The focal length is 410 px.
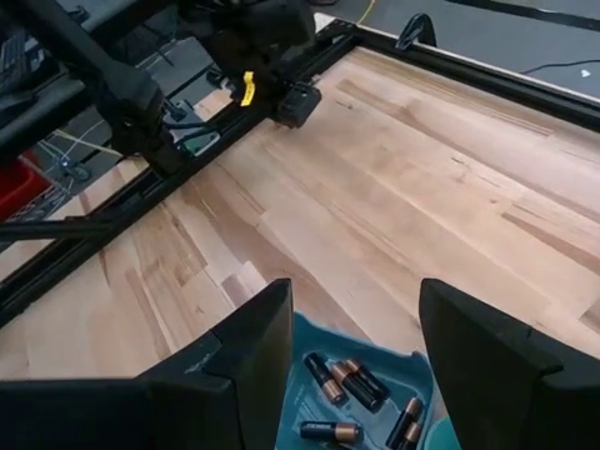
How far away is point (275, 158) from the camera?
59.5cm

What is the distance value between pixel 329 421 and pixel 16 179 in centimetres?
233.5

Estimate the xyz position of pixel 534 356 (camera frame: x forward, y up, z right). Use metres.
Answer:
(0.061, -0.021, 0.037)

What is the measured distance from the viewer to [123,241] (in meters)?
0.624

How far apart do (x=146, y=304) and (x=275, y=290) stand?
0.476 metres

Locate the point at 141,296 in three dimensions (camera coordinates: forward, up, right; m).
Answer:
(0.538, -0.093, -0.204)

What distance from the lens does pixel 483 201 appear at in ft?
1.348

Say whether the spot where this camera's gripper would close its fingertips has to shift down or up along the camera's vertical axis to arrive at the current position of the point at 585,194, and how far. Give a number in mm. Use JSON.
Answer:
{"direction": "up", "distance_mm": 48}

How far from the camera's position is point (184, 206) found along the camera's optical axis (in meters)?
0.613

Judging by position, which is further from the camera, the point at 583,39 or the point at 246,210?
the point at 583,39

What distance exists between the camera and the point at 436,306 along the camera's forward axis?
0.296ft

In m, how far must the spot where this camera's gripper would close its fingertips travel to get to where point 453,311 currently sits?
0.030

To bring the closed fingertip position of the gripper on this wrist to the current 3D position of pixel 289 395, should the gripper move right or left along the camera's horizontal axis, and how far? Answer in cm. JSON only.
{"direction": "left", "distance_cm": 2.7}

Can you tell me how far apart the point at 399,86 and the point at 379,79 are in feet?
0.140

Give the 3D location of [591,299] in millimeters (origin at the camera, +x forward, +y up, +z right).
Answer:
(316, -61, 240)

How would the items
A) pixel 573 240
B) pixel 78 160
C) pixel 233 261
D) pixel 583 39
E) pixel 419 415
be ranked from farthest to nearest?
pixel 78 160, pixel 583 39, pixel 233 261, pixel 573 240, pixel 419 415

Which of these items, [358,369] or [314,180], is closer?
[358,369]

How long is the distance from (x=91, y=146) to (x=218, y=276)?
99.81 inches

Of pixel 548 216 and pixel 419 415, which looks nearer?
pixel 419 415

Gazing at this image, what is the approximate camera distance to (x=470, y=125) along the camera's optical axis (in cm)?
47.8

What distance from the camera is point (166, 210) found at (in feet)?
2.059

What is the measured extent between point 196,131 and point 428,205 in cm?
40.5

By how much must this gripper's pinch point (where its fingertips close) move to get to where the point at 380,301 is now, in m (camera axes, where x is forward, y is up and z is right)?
(0.286, -0.057, 0.062)

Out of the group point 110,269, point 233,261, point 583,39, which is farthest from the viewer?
point 583,39

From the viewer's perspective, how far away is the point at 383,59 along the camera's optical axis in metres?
0.630

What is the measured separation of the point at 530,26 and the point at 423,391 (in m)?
2.112

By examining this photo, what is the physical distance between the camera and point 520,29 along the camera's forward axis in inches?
73.59
